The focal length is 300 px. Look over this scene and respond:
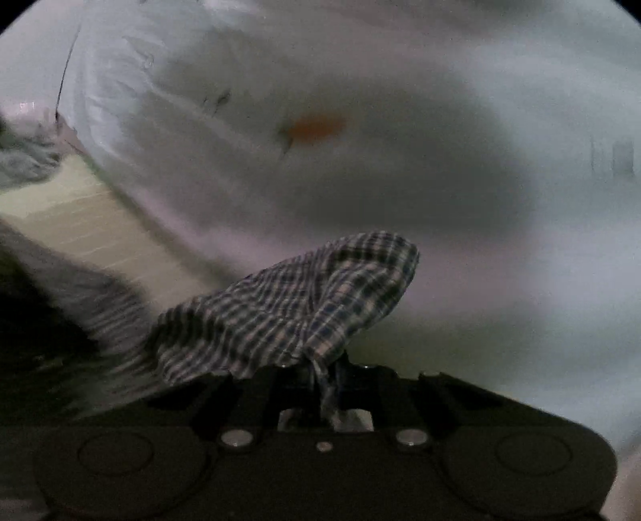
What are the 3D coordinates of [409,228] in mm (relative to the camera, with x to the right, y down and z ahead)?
(81, -47, 281)

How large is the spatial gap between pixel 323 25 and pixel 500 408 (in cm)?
33.8

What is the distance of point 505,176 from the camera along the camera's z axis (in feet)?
0.75

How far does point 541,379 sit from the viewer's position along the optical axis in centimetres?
26.4

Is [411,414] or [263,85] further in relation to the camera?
[263,85]

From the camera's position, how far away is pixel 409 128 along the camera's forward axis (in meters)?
0.24

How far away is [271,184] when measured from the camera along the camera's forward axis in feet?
1.01

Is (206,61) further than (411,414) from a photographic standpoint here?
Yes

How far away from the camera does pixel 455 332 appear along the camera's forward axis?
0.29m

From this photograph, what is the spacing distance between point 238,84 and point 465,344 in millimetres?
381

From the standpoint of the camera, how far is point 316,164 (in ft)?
0.94

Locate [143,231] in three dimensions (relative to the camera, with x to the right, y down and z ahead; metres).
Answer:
(-0.271, -0.067, 0.379)

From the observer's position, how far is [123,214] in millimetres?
386

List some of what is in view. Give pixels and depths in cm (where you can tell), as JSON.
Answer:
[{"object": "shirt", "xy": [305, 305]}, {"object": "white sheet", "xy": [401, 180], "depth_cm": 26.8}]

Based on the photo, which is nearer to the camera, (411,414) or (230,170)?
(411,414)

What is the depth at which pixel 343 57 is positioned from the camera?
0.775 feet

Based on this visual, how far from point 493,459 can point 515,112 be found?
28.5 centimetres

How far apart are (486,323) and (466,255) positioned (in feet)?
0.25
